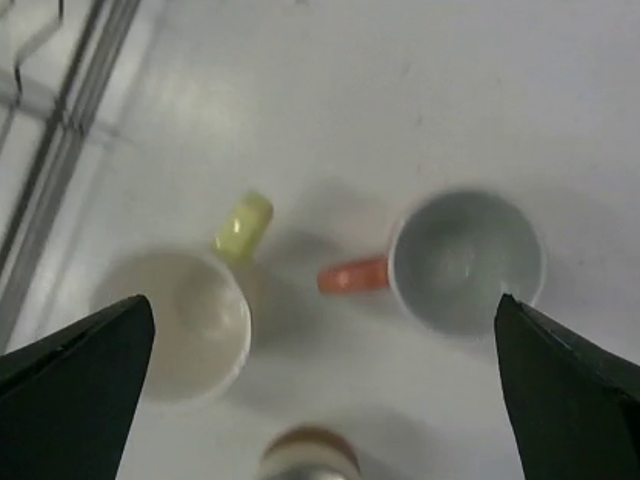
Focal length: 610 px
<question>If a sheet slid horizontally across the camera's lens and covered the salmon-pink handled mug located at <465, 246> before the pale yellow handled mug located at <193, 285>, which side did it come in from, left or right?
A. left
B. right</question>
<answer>B.</answer>
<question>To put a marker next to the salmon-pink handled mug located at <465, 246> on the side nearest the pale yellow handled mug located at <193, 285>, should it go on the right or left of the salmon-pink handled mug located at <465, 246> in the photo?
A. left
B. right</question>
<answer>A.</answer>
